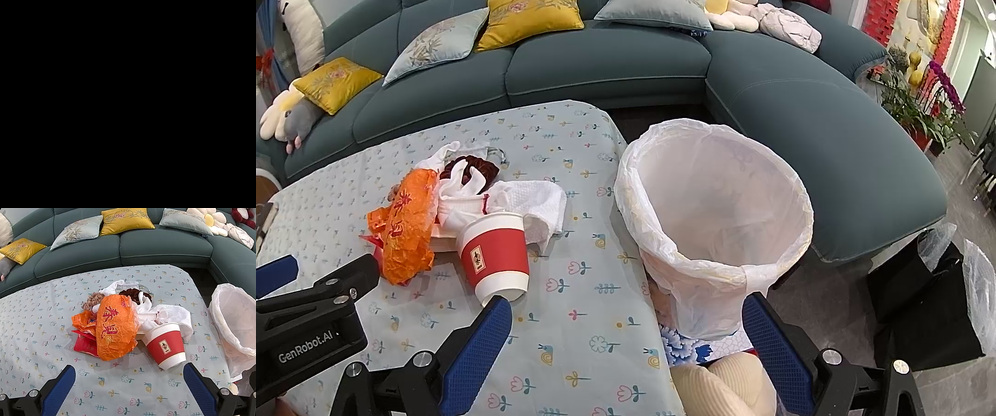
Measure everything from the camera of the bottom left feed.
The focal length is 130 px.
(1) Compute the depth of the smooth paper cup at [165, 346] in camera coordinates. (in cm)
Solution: 24.2 centimeters
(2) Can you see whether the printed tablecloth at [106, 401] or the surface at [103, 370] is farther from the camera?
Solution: the surface at [103, 370]
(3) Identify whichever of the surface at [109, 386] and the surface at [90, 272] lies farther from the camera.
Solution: the surface at [90, 272]
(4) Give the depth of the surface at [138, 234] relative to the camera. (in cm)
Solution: 83.8 centimeters
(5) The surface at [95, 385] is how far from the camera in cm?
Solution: 23.9 centimeters
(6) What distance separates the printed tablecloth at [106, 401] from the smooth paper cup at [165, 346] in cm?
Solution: 16.1 centimeters
